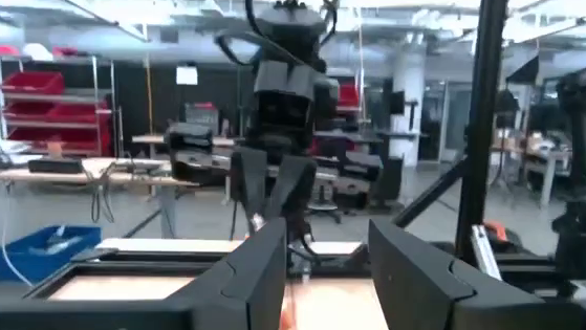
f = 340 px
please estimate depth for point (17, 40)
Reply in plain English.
Relative to the camera, point (17, 40) sits at a depth of 4.39 meters.
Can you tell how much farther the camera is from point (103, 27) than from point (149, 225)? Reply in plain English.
The depth gap between point (149, 225) and the farther point (103, 27) is 1.40 meters.
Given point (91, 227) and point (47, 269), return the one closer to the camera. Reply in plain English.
The nearer to the camera, of point (91, 227) and point (47, 269), is point (47, 269).
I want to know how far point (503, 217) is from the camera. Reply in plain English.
From the lens, point (503, 217) is about 3.42 meters away.
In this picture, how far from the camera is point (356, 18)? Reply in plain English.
The range from the camera to point (356, 18) is 4.48 meters.
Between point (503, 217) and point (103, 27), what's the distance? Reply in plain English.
The vector from point (503, 217) to point (103, 27) has a length of 5.35 meters.
